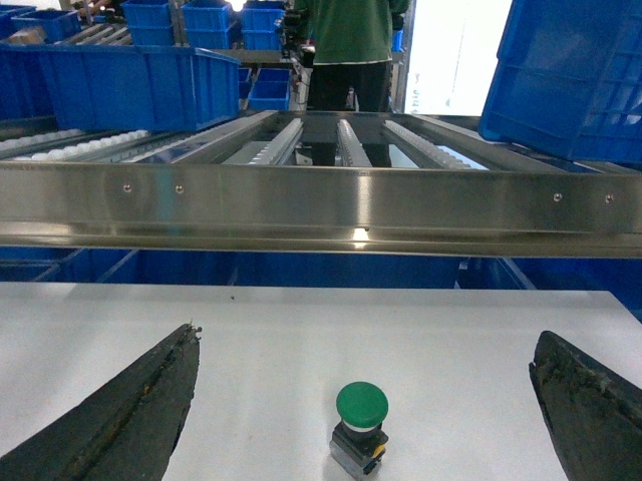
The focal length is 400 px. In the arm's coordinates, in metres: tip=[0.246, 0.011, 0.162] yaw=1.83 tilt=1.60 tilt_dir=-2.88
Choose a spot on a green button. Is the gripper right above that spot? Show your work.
Green button: pixel (360, 403)
Spot straight below the gripper: below the image
Error right in the image ≈ 0.016 m
Error up in the image ≈ 0.127 m
Image right, in the arm's axes = (cos(yaw), sin(yaw)) = (cos(1.83), sin(1.83)) = (-0.256, 0.967)
Image up, in the arm's axes = (-sin(yaw), cos(yaw)) = (-0.967, -0.256)
Move = error right × image right + error up × image up = 0.016 × (-0.256, 0.967) + 0.127 × (-0.967, -0.256) = (-0.127, -0.017) m
Goal = tip + move = (0.246, 0.011) + (-0.127, -0.017) = (0.119, -0.006) m
Length of the move = √((-0.127)² + (-0.017)²) = 0.128 m
Lined up (within 0.02 m)? 0.128 ≥ 0.02, so no
